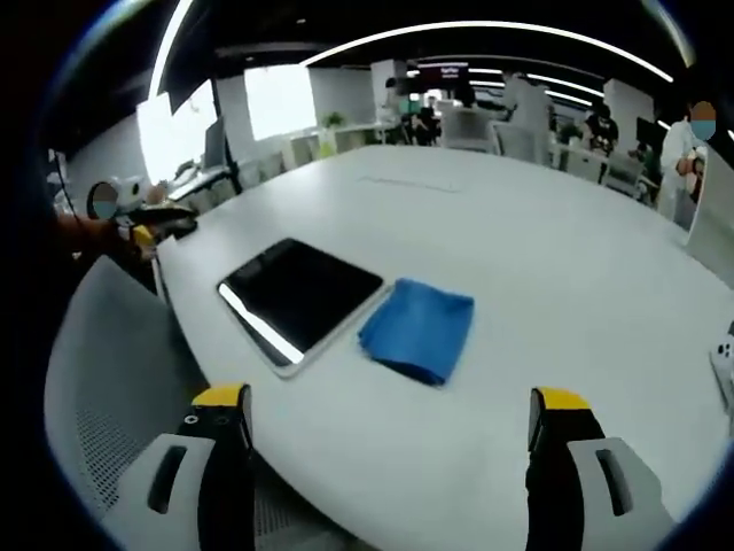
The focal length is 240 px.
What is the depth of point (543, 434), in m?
0.060
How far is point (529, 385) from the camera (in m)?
0.168
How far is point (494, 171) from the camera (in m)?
0.675
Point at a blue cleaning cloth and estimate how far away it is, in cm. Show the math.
Position in the image: (416, 332)
Opposite edges: (374, 312), (462, 345)
Size in pixels = sqrt((462 - 374)^2 + (345 - 312)^2) = 94 px
True size ≈ 8.9 cm
Distance = focal length * true size / size in pixels = 240 * 8.9 / 94 = 22.7 cm
